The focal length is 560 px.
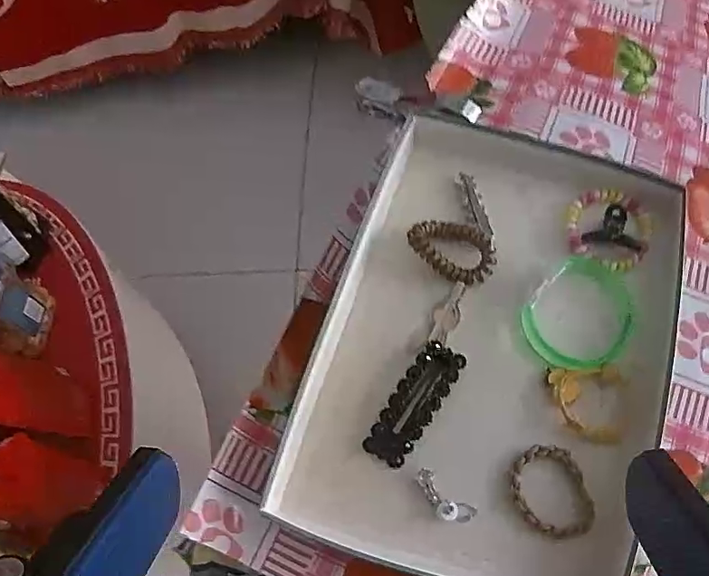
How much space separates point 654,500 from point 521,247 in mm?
293

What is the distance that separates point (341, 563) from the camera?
30.4cm

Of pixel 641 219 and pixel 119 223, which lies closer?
pixel 641 219

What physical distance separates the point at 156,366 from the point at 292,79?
76.1cm

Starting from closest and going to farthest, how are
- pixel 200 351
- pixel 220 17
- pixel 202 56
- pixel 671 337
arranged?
pixel 671 337 → pixel 200 351 → pixel 220 17 → pixel 202 56

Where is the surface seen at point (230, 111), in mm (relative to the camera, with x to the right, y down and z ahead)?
(-273, -380, 1153)

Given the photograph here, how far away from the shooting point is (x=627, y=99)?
42.5 centimetres

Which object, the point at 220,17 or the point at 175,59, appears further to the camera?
the point at 175,59

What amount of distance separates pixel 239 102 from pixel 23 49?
55.8 centimetres

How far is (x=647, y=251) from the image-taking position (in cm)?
35.9

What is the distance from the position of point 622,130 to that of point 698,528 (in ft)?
1.35

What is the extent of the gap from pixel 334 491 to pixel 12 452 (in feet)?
0.85

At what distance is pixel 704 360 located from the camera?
0.33 meters

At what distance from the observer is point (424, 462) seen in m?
0.32

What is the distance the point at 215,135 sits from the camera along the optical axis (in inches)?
44.59

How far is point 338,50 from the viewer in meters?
1.20

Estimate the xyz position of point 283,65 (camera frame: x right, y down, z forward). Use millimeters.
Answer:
(-166, -502, 1191)

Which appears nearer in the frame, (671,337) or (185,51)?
(671,337)

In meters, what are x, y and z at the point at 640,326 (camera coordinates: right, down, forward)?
(0.190, 0.026, 0.337)

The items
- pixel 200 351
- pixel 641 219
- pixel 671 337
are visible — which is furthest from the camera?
pixel 200 351

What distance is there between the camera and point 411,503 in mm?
313

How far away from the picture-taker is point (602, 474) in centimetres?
30.6

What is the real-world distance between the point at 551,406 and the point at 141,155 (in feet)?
3.50
